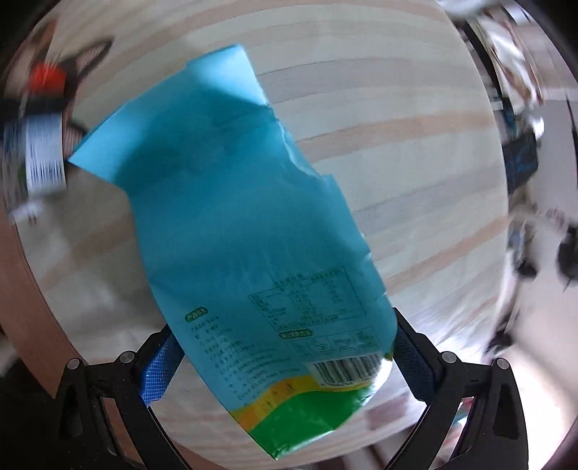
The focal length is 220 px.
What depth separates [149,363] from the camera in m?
0.065

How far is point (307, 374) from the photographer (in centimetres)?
8.5

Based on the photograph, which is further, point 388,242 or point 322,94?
point 388,242

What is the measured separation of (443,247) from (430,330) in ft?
0.219

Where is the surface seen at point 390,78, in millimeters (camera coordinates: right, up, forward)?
(49, 78, 75)

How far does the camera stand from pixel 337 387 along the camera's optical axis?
82 millimetres

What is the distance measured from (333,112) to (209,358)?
117mm

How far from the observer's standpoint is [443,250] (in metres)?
0.106

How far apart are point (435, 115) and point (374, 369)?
0.413ft

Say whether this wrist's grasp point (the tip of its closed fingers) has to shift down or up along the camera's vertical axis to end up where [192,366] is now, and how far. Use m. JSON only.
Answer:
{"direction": "down", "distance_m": 0.040}

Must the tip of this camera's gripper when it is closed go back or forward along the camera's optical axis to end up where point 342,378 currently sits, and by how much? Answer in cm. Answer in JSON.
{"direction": "back", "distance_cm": 4.8}

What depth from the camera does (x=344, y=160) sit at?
8.6cm

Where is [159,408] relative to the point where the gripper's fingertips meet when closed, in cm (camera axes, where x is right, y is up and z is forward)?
(-11.5, -11.0, 0.3)

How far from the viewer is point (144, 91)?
66mm

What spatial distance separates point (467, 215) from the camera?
0.101 metres

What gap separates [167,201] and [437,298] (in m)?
0.162

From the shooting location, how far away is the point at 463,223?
0.103 meters

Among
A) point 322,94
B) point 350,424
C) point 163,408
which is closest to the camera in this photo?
point 322,94

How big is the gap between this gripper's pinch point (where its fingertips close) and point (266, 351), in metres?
0.046

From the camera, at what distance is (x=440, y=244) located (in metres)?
0.105

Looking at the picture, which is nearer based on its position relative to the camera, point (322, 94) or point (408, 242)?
point (322, 94)

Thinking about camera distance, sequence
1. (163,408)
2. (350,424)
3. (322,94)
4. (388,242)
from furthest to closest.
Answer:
1. (350,424)
2. (163,408)
3. (388,242)
4. (322,94)

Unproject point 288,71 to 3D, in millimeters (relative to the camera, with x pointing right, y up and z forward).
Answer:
(1, 72, 72)

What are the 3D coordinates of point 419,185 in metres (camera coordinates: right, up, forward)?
(0.066, 0.029, 0.093)

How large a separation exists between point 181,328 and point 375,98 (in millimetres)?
133

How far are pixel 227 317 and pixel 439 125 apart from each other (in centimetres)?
13.8

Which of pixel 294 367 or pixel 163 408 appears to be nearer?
pixel 294 367
